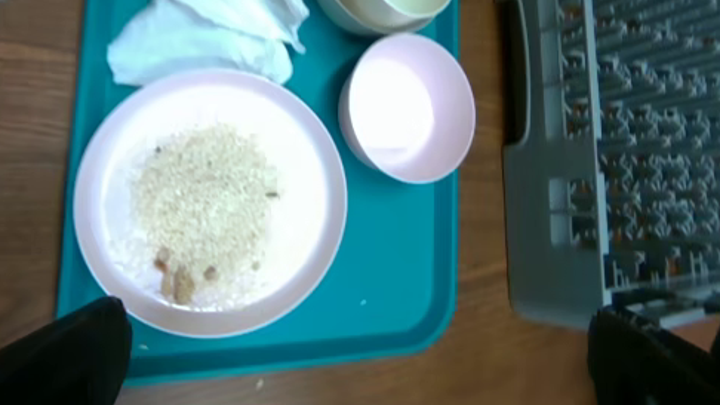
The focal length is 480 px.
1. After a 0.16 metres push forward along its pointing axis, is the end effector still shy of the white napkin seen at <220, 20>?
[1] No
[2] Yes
[2] Yes
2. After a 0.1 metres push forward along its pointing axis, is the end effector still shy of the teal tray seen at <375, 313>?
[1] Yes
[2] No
[1] Yes
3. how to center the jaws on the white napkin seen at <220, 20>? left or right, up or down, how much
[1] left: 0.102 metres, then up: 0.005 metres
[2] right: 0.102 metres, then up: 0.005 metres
[1] left: 0.102 metres, then up: 0.005 metres
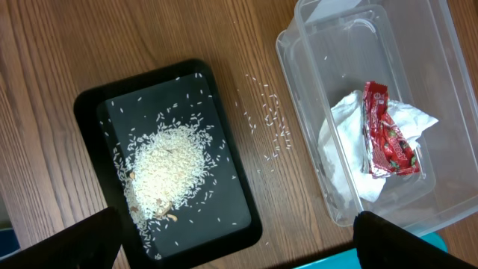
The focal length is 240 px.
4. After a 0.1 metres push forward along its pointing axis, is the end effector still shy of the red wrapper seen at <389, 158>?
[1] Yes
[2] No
[1] Yes
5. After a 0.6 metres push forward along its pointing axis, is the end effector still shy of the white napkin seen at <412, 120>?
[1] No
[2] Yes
[1] No
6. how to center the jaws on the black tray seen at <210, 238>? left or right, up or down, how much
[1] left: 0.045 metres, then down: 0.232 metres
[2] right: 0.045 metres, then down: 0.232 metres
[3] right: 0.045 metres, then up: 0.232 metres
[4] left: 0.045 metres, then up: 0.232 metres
[1] left: 0.045 metres, then down: 0.232 metres
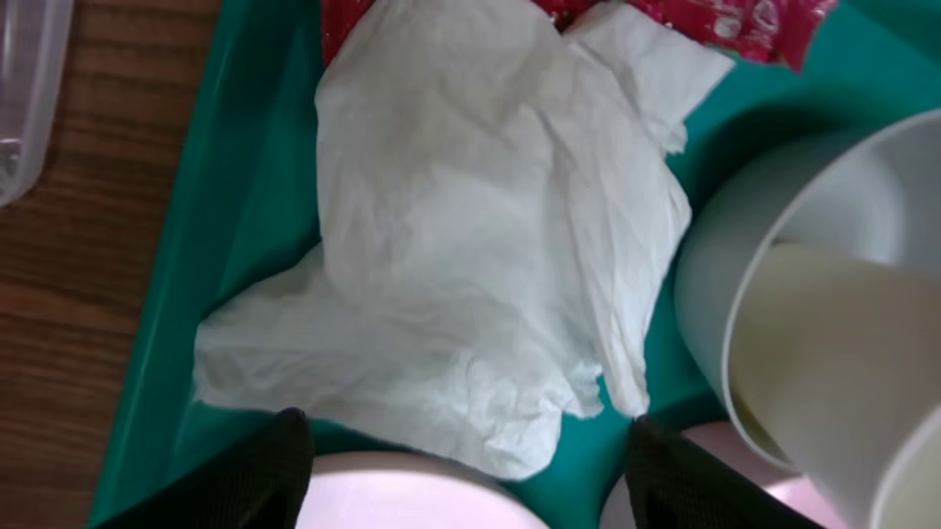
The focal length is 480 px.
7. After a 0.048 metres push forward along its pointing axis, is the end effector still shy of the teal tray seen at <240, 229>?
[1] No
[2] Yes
[2] Yes
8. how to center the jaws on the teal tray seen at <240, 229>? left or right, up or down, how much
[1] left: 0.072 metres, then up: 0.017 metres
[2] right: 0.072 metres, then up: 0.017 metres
[1] left: 0.072 metres, then up: 0.017 metres
